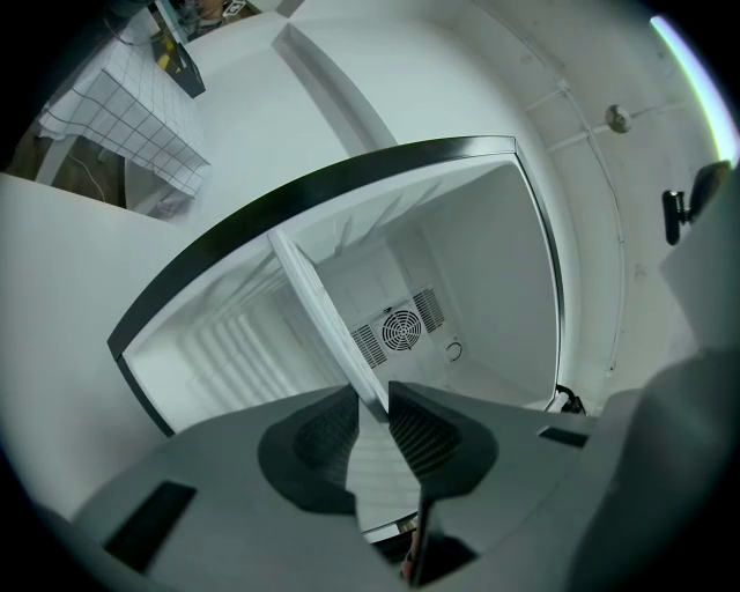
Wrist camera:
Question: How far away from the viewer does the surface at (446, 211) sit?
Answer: 24.9 centimetres

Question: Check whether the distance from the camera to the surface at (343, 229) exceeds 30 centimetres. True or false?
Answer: False

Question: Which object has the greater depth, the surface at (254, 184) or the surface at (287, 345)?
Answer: The surface at (254, 184)

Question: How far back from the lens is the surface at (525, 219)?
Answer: 15.1 centimetres

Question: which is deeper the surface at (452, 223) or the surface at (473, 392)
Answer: The surface at (473, 392)

